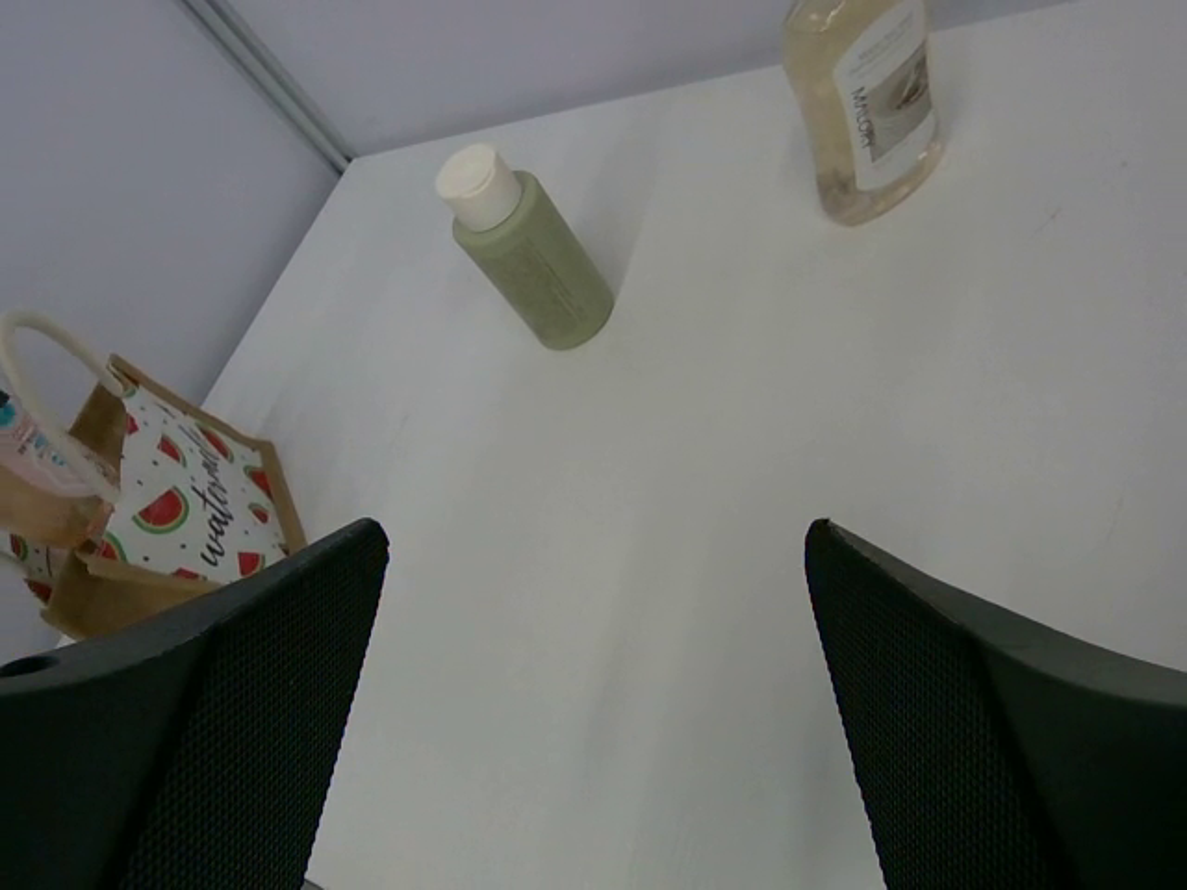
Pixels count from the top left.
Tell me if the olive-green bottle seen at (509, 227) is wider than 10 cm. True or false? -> False
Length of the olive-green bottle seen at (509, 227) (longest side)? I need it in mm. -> 160 mm
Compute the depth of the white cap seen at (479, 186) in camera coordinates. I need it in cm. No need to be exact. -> 45 cm
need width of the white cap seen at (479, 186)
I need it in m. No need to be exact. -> 0.04 m
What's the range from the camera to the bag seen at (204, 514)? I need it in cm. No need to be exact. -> 48 cm
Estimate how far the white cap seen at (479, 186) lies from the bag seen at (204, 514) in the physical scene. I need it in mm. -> 280 mm
